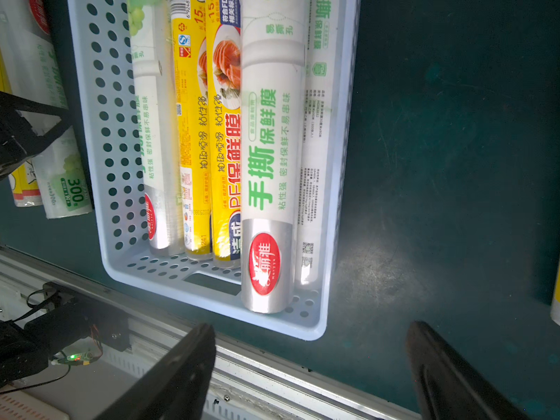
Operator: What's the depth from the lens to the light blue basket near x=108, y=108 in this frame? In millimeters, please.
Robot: 259
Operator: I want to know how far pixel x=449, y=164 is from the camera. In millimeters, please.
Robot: 203
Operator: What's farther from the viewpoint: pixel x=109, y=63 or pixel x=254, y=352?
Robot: pixel x=254, y=352
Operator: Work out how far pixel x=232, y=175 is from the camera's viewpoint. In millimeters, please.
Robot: 254
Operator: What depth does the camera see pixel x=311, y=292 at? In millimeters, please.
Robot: 232
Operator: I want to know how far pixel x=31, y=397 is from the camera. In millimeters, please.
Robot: 641
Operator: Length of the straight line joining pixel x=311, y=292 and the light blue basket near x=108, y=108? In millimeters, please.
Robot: 269
